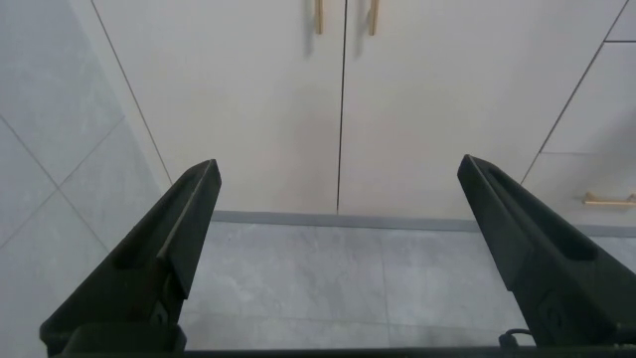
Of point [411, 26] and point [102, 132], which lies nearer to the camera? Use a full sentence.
Of point [411, 26] and point [102, 132], nearest the camera position is point [411, 26].
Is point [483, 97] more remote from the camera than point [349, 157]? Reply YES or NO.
NO
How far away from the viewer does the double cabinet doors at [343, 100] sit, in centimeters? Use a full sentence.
The image puts the double cabinet doors at [343, 100] at a depth of 62.2 centimeters.
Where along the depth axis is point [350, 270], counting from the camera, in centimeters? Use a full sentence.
From where the picture was taken, point [350, 270] is about 88.1 centimeters away.
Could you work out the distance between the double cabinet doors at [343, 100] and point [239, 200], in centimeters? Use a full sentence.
The double cabinet doors at [343, 100] and point [239, 200] sit about 38.6 centimeters from each other.
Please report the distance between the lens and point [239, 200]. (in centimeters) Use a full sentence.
Point [239, 200] lies at roughly 83.8 centimeters from the camera.
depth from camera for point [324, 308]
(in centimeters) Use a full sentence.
The camera is separated from point [324, 308] by 81.0 centimeters.
